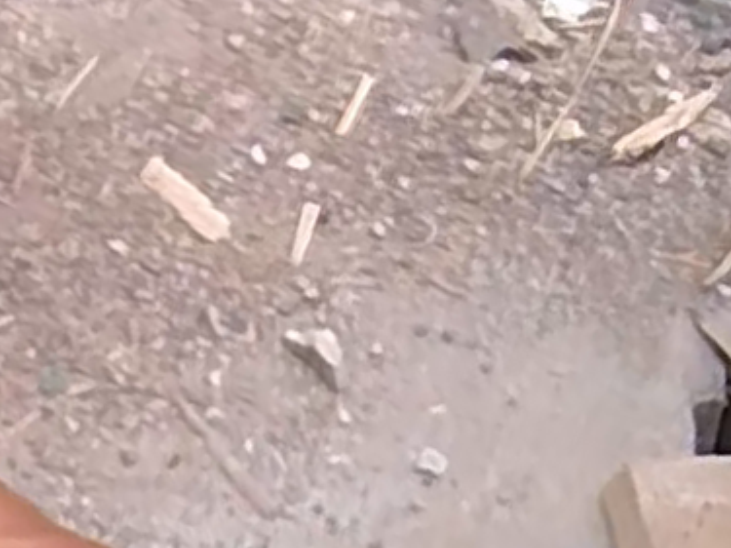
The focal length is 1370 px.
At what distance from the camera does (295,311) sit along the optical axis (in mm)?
490

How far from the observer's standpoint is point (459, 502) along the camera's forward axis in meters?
0.445

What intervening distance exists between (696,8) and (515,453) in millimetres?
201

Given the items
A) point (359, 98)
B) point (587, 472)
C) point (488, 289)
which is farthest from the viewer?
point (359, 98)

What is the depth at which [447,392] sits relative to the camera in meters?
0.469

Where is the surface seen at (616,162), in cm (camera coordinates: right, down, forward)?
(9.4, -4.2, 50.5)

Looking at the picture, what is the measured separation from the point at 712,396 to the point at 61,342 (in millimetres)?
228

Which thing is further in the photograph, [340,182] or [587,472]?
[340,182]

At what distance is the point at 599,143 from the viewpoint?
1.670 feet

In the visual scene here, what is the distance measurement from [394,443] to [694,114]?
0.573 ft

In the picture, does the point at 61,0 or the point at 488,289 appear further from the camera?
the point at 61,0

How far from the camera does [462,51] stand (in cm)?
53.8

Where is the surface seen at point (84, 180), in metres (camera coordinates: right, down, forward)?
(-0.105, -0.035, 0.525)

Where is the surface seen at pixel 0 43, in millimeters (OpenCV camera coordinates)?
(-146, -93, 568)

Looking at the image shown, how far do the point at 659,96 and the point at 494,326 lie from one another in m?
0.117

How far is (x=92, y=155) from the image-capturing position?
530 mm

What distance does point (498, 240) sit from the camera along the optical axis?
497mm

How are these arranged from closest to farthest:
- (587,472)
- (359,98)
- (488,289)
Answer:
1. (587,472)
2. (488,289)
3. (359,98)

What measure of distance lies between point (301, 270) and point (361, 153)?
0.057 m

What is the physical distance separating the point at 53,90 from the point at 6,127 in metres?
0.024

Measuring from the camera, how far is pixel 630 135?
50.9 cm

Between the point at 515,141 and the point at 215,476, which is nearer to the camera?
the point at 215,476

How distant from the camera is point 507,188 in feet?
1.656
